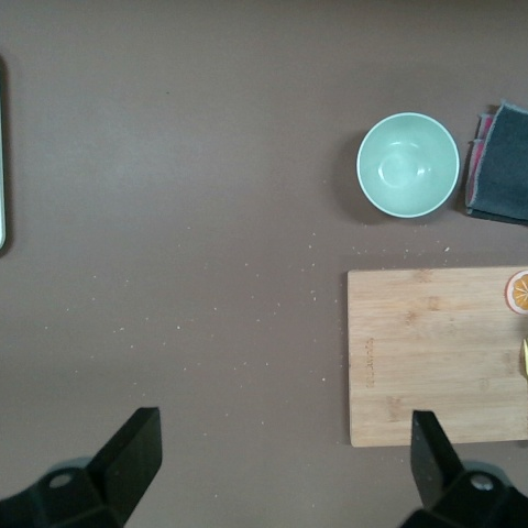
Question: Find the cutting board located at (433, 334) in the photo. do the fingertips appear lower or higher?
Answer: lower

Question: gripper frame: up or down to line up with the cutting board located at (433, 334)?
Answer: down

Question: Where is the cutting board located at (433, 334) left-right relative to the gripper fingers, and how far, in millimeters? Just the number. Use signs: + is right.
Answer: 165

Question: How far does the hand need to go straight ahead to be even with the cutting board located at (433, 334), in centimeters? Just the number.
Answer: 38.2

